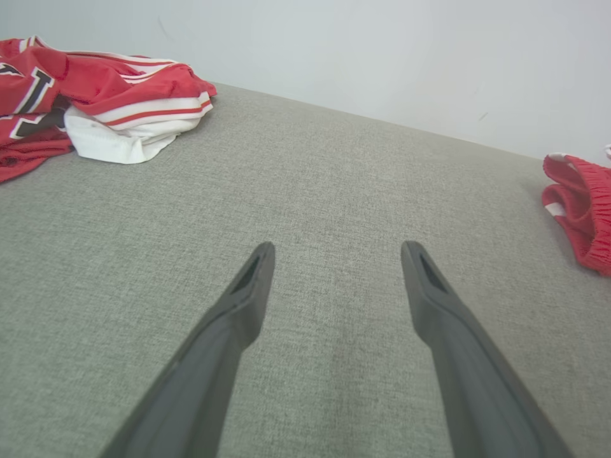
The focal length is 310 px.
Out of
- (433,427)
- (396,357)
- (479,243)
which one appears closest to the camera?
(433,427)

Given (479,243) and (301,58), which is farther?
(301,58)

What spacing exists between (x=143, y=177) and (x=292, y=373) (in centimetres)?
17.7

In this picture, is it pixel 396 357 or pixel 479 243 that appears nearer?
pixel 396 357

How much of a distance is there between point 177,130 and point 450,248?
24.3 centimetres

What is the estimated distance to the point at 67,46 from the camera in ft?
1.930

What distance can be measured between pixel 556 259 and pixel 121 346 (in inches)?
11.64

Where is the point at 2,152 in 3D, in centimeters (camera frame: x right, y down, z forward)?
(-21.2, -5.4, 22.6)

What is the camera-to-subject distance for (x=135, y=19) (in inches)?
21.51

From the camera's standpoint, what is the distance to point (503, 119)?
53.9 cm

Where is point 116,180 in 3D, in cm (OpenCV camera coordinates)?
(-13.3, -3.4, 22.8)

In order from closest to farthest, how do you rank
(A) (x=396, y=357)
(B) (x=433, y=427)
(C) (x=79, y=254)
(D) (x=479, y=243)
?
(B) (x=433, y=427)
(A) (x=396, y=357)
(C) (x=79, y=254)
(D) (x=479, y=243)

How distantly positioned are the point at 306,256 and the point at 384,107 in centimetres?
46.6

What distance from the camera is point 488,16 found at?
45.9cm

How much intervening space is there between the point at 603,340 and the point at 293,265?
0.207 meters

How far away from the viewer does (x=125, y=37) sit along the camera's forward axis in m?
0.566

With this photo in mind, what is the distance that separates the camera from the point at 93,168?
0.781ft

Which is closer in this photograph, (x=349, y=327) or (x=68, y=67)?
(x=349, y=327)

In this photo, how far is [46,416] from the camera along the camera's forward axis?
12.9cm

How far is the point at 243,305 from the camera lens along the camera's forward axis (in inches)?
3.23

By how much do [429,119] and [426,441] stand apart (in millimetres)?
557

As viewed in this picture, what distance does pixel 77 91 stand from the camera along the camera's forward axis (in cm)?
25.1

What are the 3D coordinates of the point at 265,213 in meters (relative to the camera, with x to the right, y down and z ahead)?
(-0.027, -0.011, 0.218)
